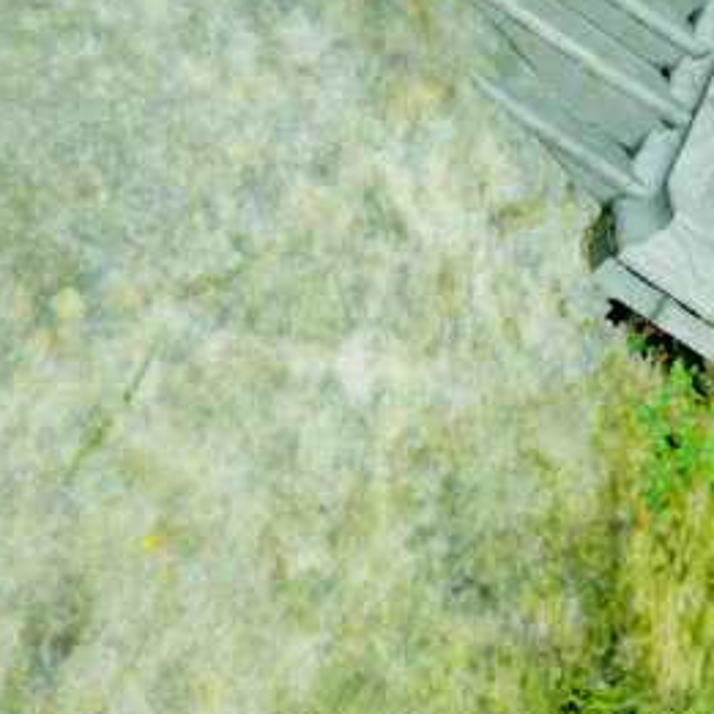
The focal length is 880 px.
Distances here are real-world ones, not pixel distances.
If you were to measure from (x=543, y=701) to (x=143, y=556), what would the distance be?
5.22 feet

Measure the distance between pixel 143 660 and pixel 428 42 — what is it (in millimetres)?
2372

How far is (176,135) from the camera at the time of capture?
112 inches

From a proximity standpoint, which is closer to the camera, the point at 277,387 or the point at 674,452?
the point at 277,387

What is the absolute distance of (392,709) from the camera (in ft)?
9.97

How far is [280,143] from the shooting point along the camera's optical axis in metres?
3.02

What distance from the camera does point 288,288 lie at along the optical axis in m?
2.94

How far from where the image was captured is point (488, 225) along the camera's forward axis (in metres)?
3.43

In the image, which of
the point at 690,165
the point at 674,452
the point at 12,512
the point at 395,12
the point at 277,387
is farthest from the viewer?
the point at 674,452

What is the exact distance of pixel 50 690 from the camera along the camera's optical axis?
8.24ft

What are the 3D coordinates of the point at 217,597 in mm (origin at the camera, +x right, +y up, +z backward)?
(-395, -667, -2757)

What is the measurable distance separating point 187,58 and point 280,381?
1136 millimetres

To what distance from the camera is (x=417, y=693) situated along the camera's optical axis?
10.1 feet

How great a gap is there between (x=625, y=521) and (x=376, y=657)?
123 cm

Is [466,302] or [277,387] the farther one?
[466,302]

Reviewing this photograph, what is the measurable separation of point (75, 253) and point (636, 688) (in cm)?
268

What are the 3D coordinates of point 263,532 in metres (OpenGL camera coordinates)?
(-0.27, -0.50, -2.84)

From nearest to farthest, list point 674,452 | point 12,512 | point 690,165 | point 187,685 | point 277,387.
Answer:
point 12,512
point 187,685
point 277,387
point 690,165
point 674,452

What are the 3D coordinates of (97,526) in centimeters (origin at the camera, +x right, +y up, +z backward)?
(-71, -44, -259)

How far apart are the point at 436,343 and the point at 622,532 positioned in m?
1.14

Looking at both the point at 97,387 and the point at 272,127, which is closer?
the point at 97,387

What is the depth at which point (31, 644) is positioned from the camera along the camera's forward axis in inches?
98.3

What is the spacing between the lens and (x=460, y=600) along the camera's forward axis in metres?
3.20
